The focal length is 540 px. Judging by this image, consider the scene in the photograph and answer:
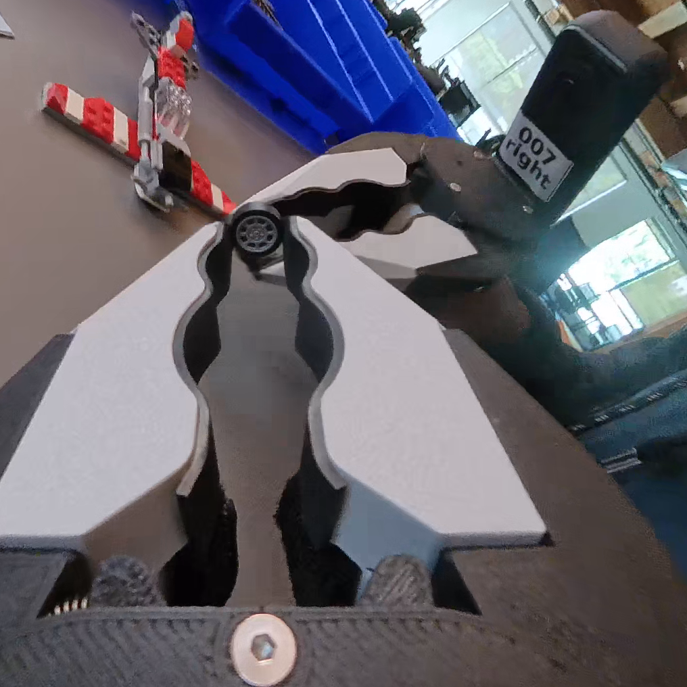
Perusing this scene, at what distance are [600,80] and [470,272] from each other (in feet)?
0.30

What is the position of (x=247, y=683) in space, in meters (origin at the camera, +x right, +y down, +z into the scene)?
(-0.009, 0.030, 0.053)

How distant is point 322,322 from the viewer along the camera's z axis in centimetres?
10.0

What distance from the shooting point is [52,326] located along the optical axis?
0.533 ft

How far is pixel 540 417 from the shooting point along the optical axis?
86 millimetres

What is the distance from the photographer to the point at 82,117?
0.21 meters

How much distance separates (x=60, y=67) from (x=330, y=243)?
7.82 inches

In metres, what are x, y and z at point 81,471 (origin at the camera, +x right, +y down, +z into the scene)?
(-0.035, 0.016, 0.069)

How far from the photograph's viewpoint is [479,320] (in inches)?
11.98

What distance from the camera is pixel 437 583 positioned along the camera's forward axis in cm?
6.9

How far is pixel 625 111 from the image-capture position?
0.763 feet

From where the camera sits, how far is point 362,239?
221 millimetres

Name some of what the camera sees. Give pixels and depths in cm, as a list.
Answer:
- small black wheel (257, 231): 14.0 cm
